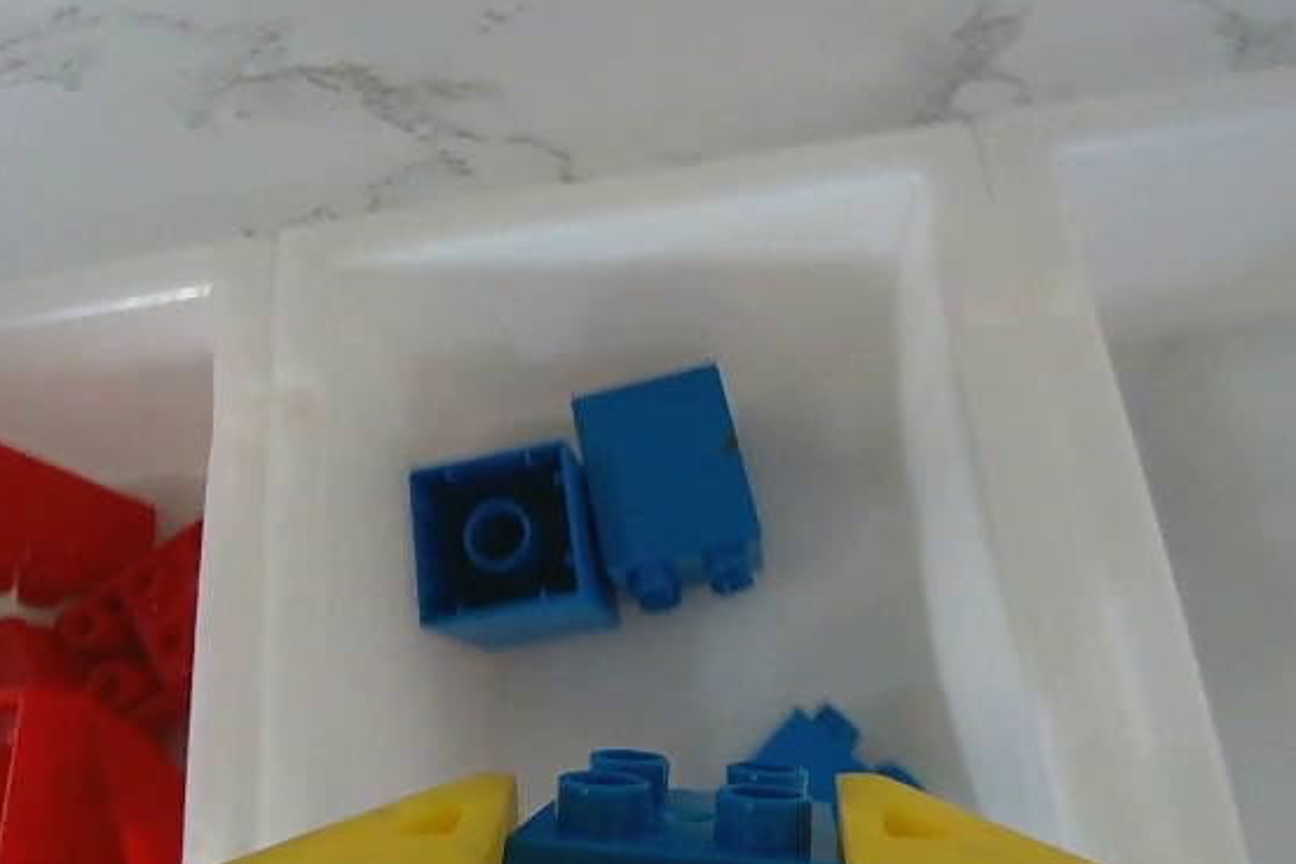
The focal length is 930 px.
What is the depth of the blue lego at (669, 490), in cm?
18.4
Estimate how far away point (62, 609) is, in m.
0.222
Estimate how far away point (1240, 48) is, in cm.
23.9
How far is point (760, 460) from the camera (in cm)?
21.3
